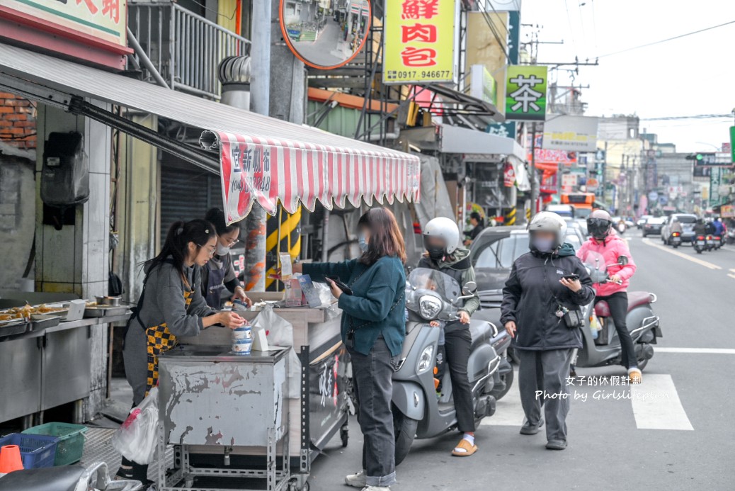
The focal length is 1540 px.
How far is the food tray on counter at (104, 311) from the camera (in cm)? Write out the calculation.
Edge pixels: (84, 312), (130, 311)
Real size ≈ 40.8 cm
Apparent size = sqrt((130 - 84)^2 + (312 - 311)^2) = 46 px
Distance = focal length * real size / apparent size = 1540 * 40.8 / 46 = 1365.9 cm
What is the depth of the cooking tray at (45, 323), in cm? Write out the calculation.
Edge pixels: (29, 321), (60, 320)
Real size ≈ 24.3 cm
Apparent size = sqrt((60 - 29)^2 + (321 - 320)^2) = 31 px
Distance = focal length * real size / apparent size = 1540 * 24.3 / 31 = 1207.2 cm
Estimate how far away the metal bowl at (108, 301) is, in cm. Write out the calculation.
Edge pixels: (96, 300), (121, 301)
Real size ≈ 23.6 cm
Apparent size = sqrt((121 - 96)^2 + (301 - 300)^2) = 25 px
Distance = focal length * real size / apparent size = 1540 * 23.6 / 25 = 1453.8 cm
